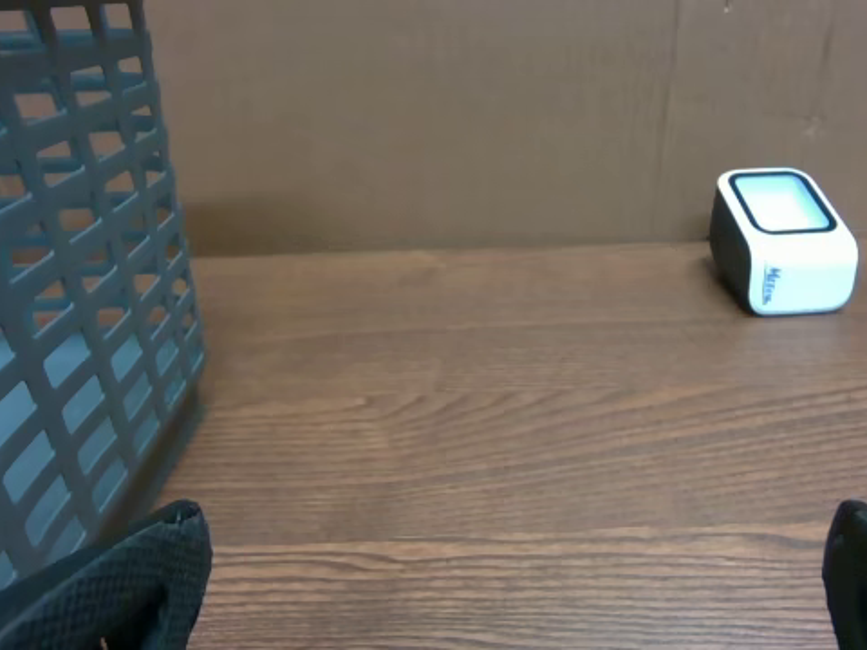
Before grasping the grey plastic basket located at (x=64, y=334), should you move the gripper right?
a: No
b: Yes
a: No
Say whether the arm needs to shift left or right to align with the white barcode scanner located at (x=783, y=242).
a: left
b: right
b: right
Distance the end effector must still advance to draw even with the grey plastic basket located at (x=64, y=334)?
a: 35 millimeters
b: 68 millimeters
c: 131 millimeters
c: 131 millimeters
Looking down the gripper's axis, how far ahead of the tips is the white barcode scanner located at (x=783, y=242)?
a: 372 millimeters
b: 550 millimeters
c: 251 millimeters
a: 372 millimeters
